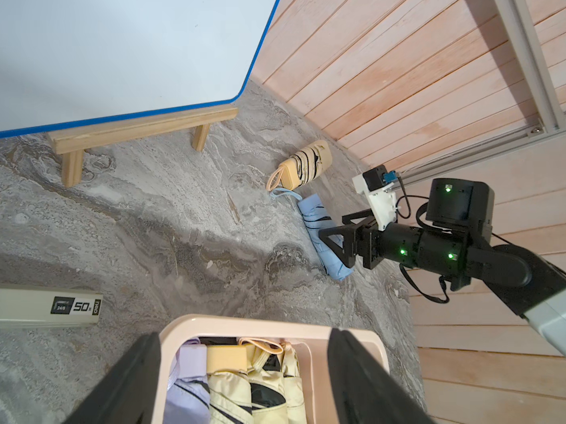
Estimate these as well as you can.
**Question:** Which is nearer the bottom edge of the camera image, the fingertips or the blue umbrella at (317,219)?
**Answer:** The fingertips.

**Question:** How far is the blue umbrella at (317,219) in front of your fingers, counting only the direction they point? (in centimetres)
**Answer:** Approximately 36.3 cm.

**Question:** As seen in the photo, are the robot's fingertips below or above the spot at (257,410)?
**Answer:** Above.

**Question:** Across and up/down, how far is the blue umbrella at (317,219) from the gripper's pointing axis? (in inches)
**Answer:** Right 5.4 in, down 7.3 in.

